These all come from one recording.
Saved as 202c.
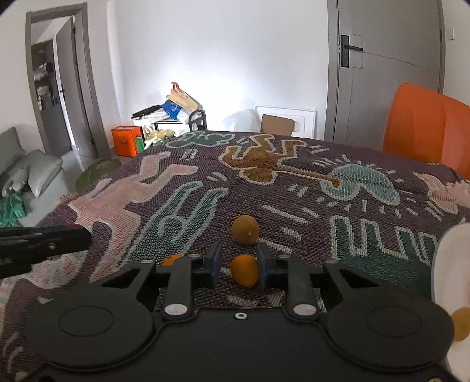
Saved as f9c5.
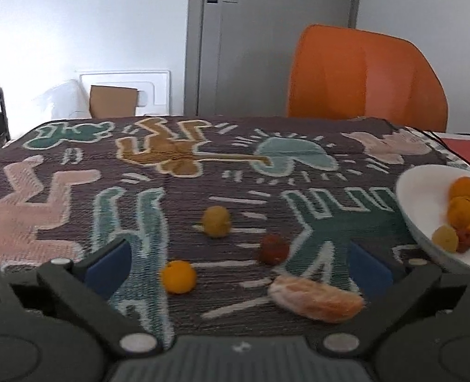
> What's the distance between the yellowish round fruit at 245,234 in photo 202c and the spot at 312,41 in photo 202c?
153.4 centimetres
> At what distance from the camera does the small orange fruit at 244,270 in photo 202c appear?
15.8 centimetres
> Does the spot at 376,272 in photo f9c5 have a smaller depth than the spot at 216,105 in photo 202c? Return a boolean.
true
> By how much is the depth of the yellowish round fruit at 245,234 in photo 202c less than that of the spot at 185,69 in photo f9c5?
143.7 centimetres
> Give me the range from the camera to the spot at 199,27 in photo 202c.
138.4 centimetres
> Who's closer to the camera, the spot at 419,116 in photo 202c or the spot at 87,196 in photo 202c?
the spot at 87,196 in photo 202c
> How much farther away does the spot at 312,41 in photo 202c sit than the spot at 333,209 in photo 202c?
93.8 centimetres
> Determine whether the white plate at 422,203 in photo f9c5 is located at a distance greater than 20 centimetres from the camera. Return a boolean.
true
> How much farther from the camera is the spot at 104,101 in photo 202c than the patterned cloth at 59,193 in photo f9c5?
169.5 centimetres
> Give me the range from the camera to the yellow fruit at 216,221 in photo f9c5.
29.1 centimetres
